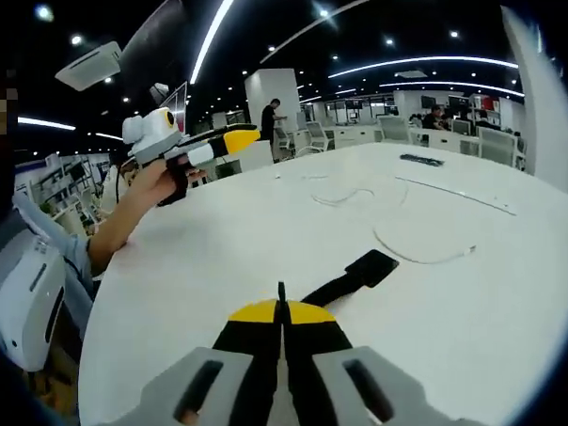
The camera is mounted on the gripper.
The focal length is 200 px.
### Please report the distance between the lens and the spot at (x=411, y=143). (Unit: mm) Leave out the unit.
1845

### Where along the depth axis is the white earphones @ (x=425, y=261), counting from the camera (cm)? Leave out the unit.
16.6

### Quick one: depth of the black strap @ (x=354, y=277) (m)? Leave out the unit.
0.171

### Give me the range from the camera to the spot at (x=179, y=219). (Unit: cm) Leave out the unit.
36.9

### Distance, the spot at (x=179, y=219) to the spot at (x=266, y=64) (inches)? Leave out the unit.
201.9

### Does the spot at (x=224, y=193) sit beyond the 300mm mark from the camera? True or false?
true

